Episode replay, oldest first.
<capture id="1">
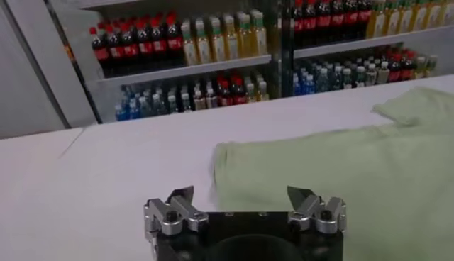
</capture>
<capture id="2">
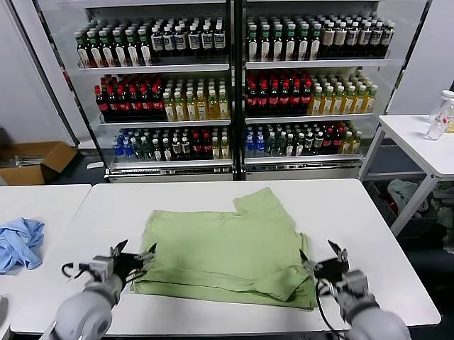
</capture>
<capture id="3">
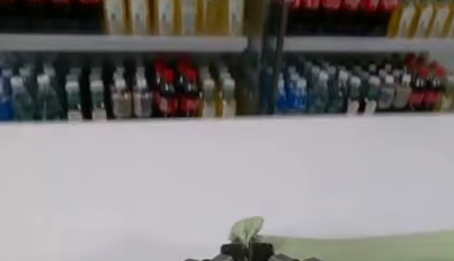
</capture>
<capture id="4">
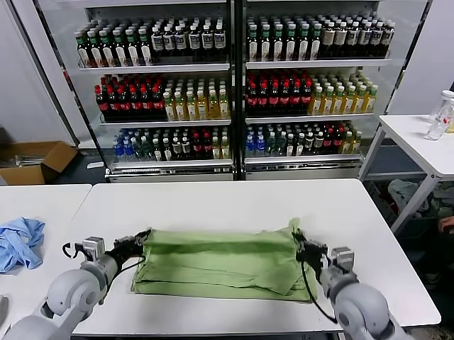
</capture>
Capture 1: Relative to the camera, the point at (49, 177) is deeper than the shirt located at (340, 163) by 5.7 cm.
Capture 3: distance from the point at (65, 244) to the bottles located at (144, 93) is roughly 92.3 cm
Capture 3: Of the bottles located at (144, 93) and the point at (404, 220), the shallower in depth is the point at (404, 220).
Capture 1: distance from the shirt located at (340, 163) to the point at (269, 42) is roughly 96.4 cm
